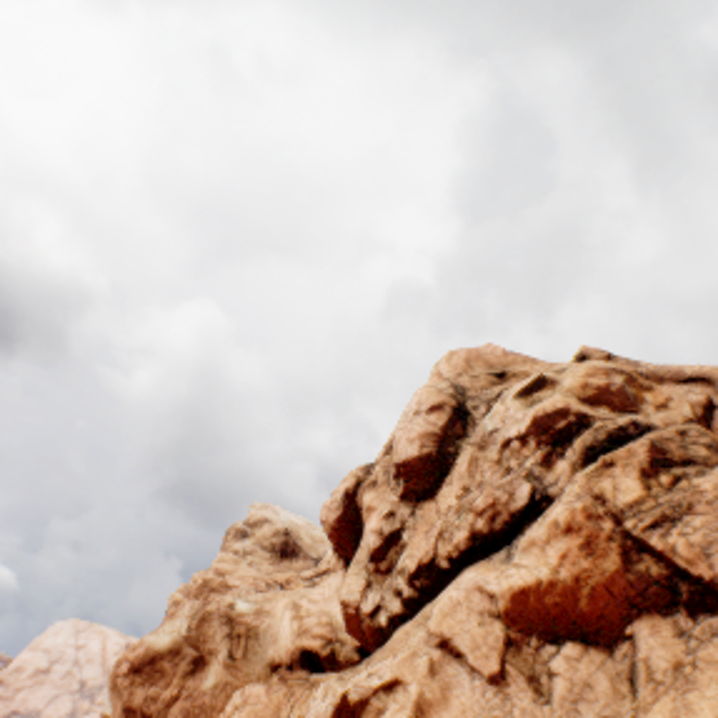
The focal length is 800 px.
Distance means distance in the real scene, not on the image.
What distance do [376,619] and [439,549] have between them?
3.35 meters

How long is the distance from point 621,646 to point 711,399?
557 inches

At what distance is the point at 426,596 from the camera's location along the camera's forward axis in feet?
77.6

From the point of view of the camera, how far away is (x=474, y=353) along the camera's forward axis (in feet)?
103

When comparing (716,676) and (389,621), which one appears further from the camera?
(389,621)

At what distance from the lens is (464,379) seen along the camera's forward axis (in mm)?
28679

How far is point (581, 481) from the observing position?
22389 mm

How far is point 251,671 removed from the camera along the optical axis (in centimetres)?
3244

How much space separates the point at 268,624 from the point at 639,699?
57.4 feet

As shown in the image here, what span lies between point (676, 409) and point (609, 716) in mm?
11794

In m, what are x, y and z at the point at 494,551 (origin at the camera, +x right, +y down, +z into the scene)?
(3.81, 5.75, 22.97)

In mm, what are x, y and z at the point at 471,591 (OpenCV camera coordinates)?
(2896, 6306, 20908)

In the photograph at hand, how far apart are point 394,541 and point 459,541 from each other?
272 centimetres

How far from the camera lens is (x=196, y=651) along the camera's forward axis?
34294mm

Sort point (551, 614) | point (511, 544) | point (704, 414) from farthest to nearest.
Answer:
1. point (704, 414)
2. point (511, 544)
3. point (551, 614)

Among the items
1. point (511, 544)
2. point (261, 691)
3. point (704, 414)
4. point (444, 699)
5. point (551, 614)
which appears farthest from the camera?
point (704, 414)

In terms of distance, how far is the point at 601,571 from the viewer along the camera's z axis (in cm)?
2101

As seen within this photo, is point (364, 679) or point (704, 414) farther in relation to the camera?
point (704, 414)

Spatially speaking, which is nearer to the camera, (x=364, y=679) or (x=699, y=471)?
(x=364, y=679)

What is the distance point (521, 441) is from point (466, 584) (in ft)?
17.0

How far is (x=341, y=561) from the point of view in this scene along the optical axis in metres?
33.6

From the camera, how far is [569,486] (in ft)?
73.6

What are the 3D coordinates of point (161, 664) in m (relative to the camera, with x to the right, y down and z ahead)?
(-9.03, 14.15, 34.93)
